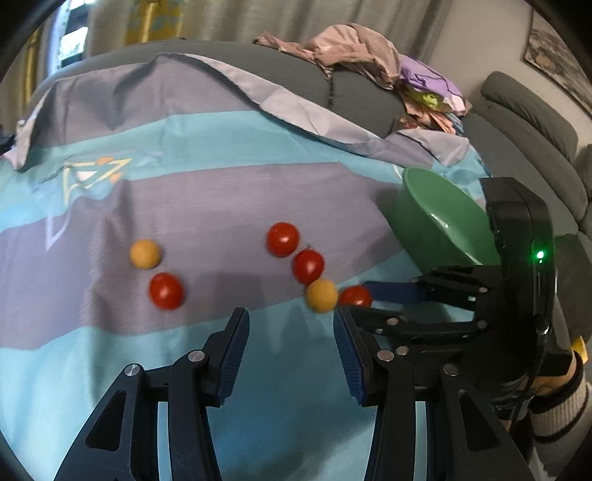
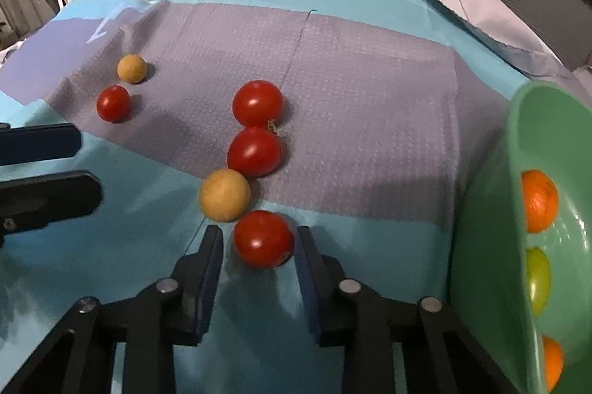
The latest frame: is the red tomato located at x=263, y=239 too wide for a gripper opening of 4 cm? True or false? false
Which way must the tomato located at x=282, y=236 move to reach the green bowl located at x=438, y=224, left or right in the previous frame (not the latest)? right
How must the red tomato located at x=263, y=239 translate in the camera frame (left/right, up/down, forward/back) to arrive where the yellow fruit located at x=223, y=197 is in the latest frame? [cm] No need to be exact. left 2 cm; up 2 cm; forward 2 cm
